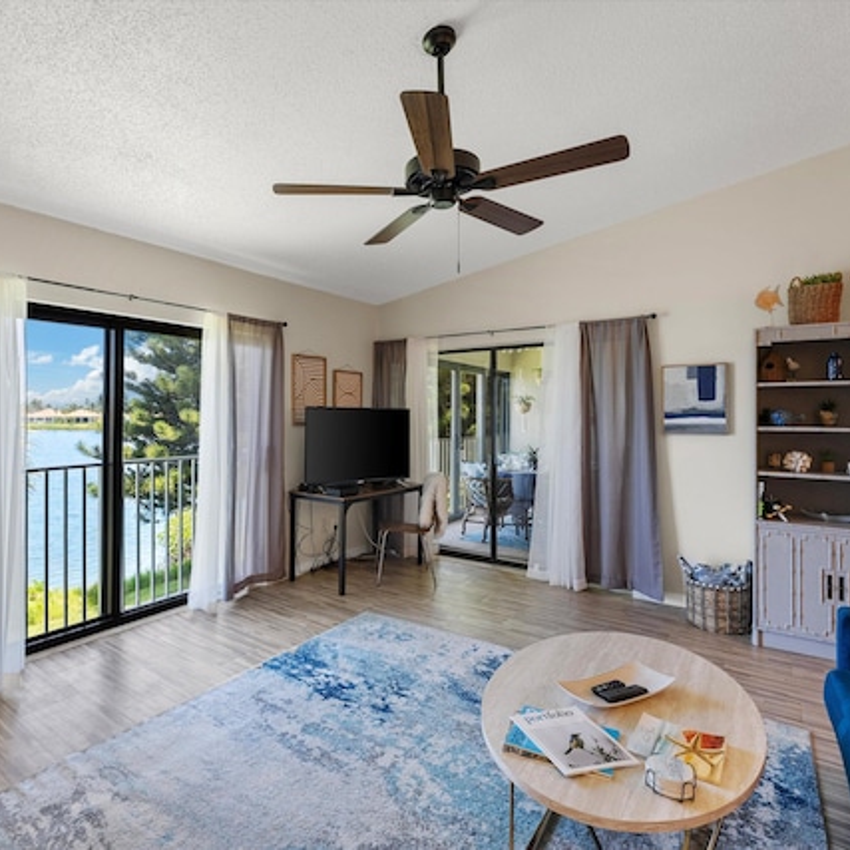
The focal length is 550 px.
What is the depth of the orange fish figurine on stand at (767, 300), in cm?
345.7
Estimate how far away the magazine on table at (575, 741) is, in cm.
157.5
